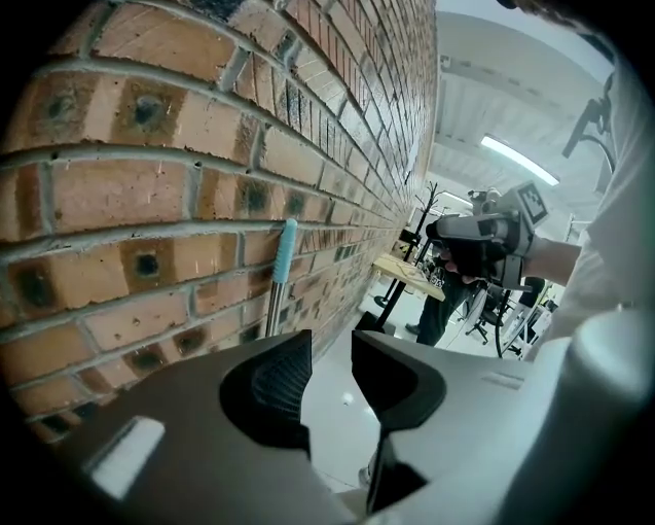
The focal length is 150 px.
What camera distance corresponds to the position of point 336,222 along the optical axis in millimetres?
362

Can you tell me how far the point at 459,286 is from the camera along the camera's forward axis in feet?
3.285

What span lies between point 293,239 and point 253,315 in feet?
0.505

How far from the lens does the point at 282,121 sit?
13.4cm

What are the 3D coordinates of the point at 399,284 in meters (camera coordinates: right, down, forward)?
(0.676, 0.211, 1.374)

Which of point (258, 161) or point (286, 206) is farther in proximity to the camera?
point (286, 206)

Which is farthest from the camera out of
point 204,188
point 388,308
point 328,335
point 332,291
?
point 388,308

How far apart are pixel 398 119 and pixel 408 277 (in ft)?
3.393

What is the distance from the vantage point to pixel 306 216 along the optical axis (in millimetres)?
260

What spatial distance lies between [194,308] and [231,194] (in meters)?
0.139

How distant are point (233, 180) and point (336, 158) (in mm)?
192

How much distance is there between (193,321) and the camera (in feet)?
0.500

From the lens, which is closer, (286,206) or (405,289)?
(286,206)

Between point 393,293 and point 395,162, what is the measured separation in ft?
3.922

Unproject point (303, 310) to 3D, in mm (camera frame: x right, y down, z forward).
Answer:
(-68, 139, 437)

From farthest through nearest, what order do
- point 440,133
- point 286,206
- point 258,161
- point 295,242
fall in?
point 440,133 → point 295,242 → point 286,206 → point 258,161

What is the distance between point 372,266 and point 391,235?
1.595 feet

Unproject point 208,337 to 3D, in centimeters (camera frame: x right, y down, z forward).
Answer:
(-17.1, 10.8, 18.0)

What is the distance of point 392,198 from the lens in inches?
31.36

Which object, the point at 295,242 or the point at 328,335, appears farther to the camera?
the point at 328,335

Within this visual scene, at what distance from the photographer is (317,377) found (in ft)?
3.294

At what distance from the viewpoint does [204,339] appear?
0.174m

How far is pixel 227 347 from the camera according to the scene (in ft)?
0.730
